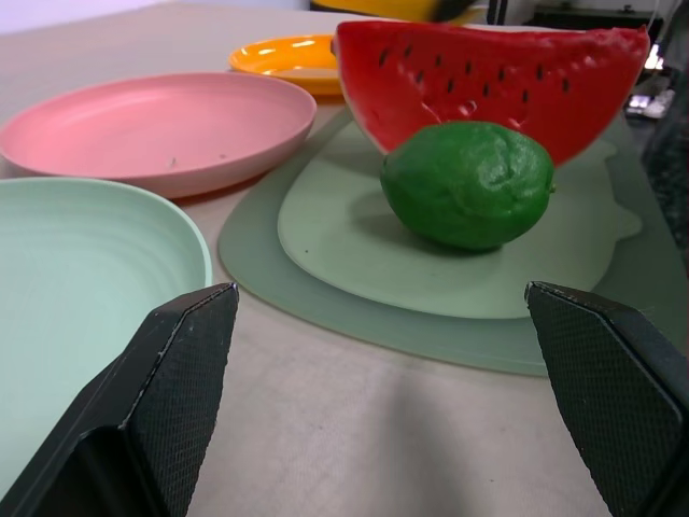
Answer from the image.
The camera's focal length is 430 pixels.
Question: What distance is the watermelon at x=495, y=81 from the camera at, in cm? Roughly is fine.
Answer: Close to 21 centimeters.

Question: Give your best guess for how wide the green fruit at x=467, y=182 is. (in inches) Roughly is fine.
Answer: roughly 3 inches

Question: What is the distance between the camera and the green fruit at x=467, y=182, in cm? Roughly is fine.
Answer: The green fruit at x=467, y=182 sits about 16 centimeters away.

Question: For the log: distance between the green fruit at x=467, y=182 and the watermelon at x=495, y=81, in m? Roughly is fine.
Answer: Approximately 0.09 meters.

